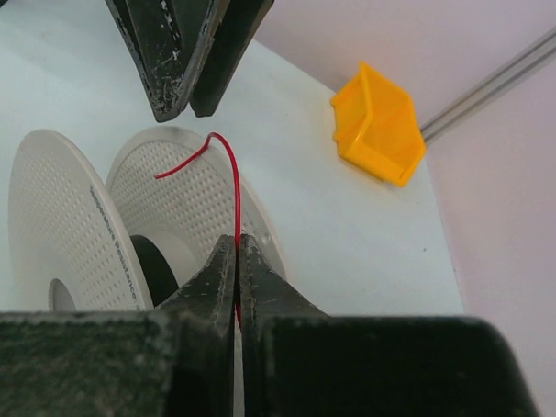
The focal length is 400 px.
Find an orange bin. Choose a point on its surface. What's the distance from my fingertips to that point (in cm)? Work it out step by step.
Where the fingertips would meet: at (237, 243), depth: about 14.9 cm
Orange bin: at (377, 136), depth: about 68.0 cm
Forward = object depth - fingertip depth = 68.0 - 14.9 = 53.1 cm
Right of the fingertips: about 23.9 cm
Down from the fingertips: about -12.4 cm
Straight-line distance = sqrt(forward^2 + right^2 + down^2) = sqrt(53.1^2 + 23.9^2 + (-12.4)^2) = 59.5 cm
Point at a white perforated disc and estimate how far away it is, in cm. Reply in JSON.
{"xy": [174, 209], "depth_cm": 20.7}
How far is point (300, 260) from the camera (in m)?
0.452
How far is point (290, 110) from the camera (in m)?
0.600
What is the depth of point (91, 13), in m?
0.472
